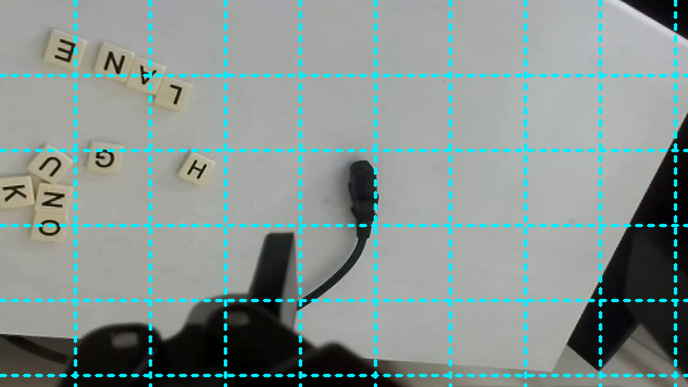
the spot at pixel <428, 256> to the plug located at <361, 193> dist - 11 cm
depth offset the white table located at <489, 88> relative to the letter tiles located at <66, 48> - 14 cm
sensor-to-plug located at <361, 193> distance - 45 cm
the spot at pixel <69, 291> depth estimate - 41 cm
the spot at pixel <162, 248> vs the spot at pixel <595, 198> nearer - the spot at pixel <162, 248>
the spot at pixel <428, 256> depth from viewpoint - 53 cm
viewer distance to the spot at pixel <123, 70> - 36 cm
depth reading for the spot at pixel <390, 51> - 44 cm
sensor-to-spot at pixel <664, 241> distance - 15 cm
